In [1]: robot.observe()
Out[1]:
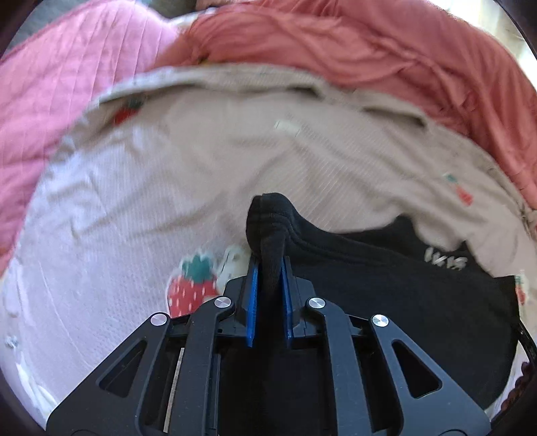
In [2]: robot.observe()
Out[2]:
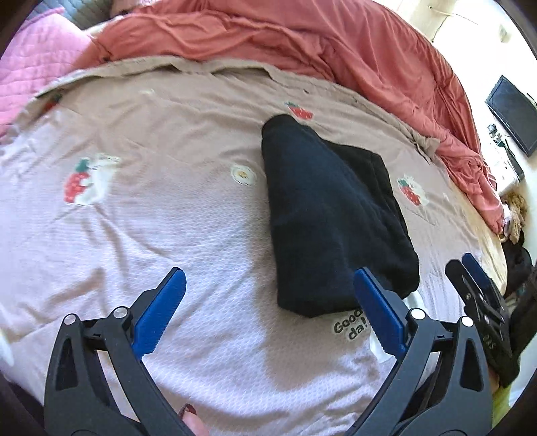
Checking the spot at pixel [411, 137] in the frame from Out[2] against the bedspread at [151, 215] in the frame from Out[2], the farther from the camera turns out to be the spot at pixel [411, 137] in the frame from Out[2].
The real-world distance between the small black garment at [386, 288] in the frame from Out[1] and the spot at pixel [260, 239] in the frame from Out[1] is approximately 10 cm.
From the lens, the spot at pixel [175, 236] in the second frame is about 19 cm away.
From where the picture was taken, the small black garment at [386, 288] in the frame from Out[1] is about 13 cm away.
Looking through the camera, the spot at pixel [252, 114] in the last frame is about 33 cm away.
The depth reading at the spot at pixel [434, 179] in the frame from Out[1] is 23 cm.
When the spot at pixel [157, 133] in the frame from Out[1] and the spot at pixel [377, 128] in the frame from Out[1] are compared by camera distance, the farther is the spot at pixel [377, 128] in the frame from Out[1].
